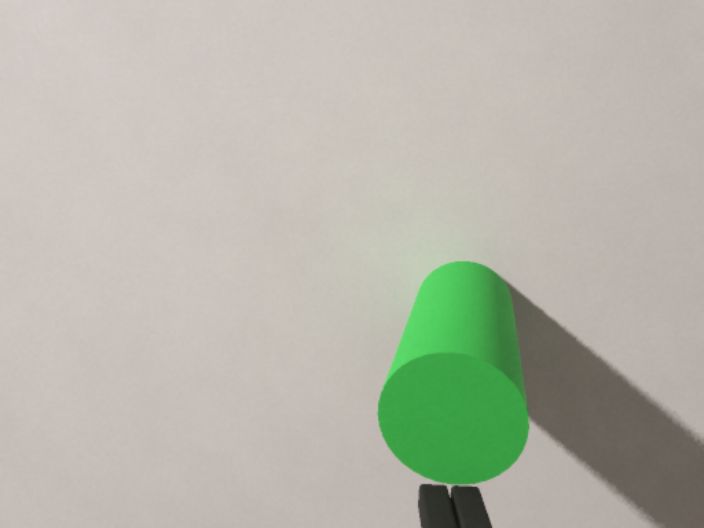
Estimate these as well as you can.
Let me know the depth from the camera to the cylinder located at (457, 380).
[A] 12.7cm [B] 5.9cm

A

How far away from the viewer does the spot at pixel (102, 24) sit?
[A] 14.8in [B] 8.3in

B

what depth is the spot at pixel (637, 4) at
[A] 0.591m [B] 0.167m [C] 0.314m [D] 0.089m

B

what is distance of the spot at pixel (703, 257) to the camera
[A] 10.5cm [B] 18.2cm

B

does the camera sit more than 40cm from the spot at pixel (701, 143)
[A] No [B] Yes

A

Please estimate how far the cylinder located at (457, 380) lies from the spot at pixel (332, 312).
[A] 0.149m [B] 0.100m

B

